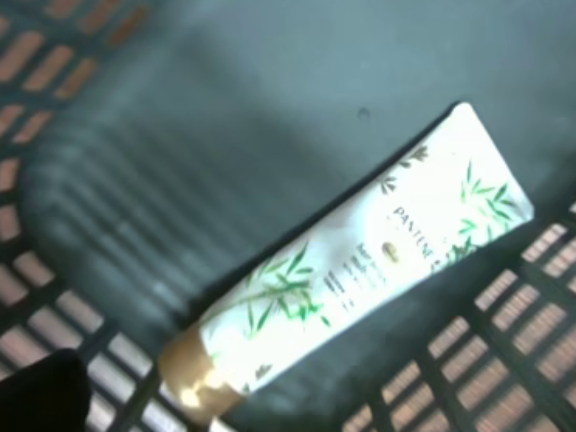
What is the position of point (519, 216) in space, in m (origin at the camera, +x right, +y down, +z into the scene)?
(0.127, 0.000, 0.265)

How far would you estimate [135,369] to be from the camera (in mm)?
271

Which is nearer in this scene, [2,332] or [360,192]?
[2,332]

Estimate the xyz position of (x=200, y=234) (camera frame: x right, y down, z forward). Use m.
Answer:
(-0.048, 0.010, 0.291)

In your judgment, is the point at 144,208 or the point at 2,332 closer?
the point at 2,332

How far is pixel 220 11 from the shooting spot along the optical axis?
0.266 m

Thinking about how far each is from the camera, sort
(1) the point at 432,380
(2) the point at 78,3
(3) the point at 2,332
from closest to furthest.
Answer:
(2) the point at 78,3, (3) the point at 2,332, (1) the point at 432,380

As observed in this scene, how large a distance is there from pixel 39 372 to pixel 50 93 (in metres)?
0.192

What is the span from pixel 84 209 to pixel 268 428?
160 mm

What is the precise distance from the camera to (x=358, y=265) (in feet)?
0.841

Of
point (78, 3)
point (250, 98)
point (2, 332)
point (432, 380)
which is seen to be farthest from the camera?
point (250, 98)

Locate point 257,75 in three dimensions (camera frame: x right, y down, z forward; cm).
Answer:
(-1.6, -7.7, 27.4)

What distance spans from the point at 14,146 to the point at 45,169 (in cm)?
3.2

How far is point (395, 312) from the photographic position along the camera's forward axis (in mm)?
286

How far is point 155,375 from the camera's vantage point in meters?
0.275

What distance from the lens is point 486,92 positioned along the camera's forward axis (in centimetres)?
26.6

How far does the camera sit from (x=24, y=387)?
0.080 meters

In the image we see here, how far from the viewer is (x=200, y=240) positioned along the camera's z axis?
291 millimetres

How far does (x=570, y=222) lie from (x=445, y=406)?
0.114 metres

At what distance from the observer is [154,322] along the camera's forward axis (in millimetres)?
297

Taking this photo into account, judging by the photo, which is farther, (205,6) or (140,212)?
(140,212)

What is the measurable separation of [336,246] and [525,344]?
101mm

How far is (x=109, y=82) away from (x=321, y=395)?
0.684 feet
